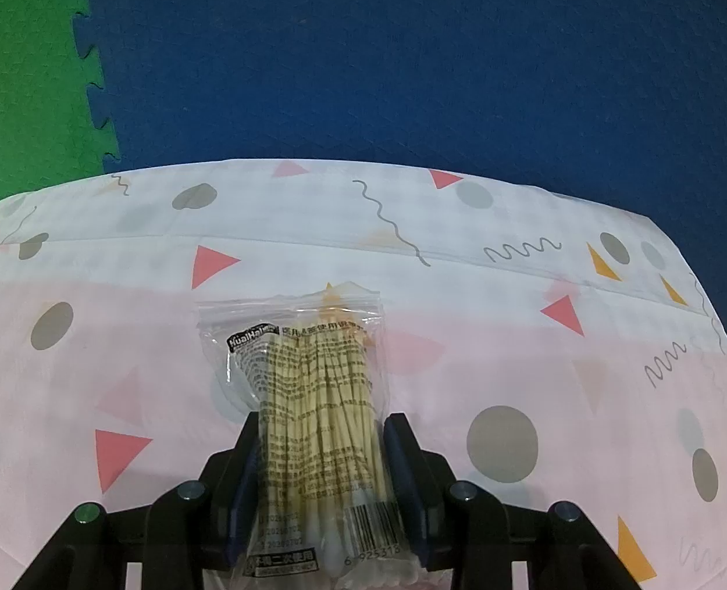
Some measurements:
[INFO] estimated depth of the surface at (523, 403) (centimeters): 13.3
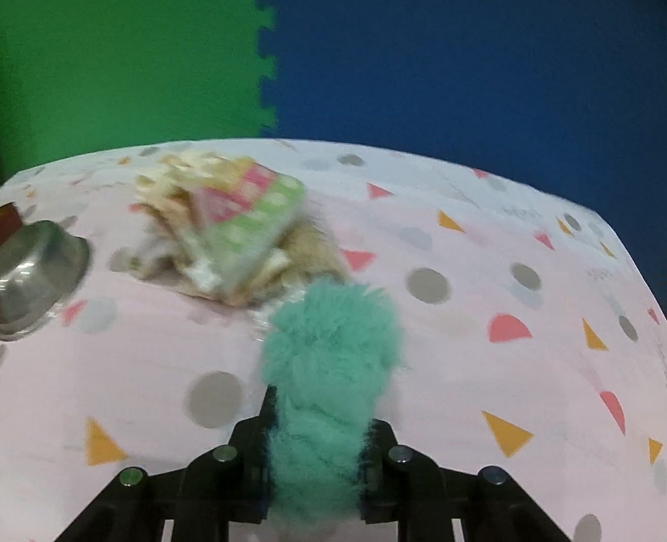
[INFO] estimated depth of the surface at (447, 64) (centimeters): 30.6
